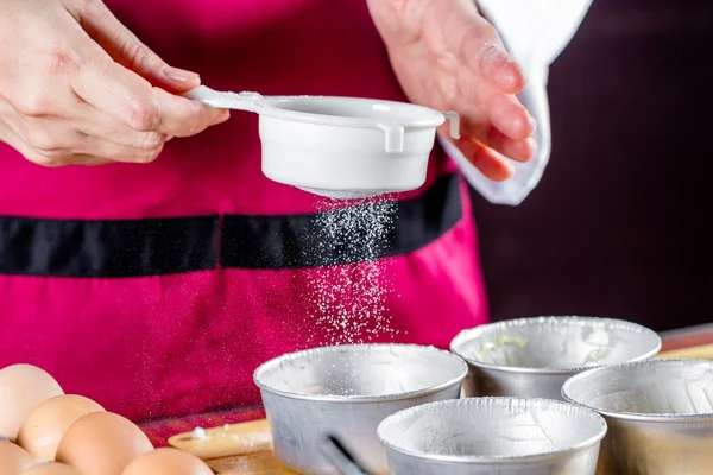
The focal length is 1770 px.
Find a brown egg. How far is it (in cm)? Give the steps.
Position in the image: (52, 423)
Edges: (23, 448), (86, 398)
Span in the image = sqrt((86 - 23)**2 + (448 - 398)**2) = 80 px
Physical span ~ 3.8 cm
Distance = focal length * physical span / span in the image = 1770 * 3.8 / 80 = 84.1 cm
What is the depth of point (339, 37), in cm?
101.9
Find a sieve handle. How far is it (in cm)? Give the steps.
Position in the image: (226, 99)
Edges: (183, 94), (263, 106)
Span in the image = sqrt((263 - 183)**2 + (106 - 94)**2) = 81 px
Physical span ~ 3.9 cm
Distance = focal length * physical span / span in the image = 1770 * 3.9 / 81 = 85.2 cm
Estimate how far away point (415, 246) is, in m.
1.055
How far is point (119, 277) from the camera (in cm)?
99.0
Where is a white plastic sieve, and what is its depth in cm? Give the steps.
Position in the image: (340, 140)
Edges: (185, 95), (456, 138)
Span in the image = sqrt((456 - 185)**2 + (138 - 95)**2) = 274 px
Physical span ~ 12.9 cm
Distance = focal length * physical span / span in the image = 1770 * 12.9 / 274 = 83.3 cm
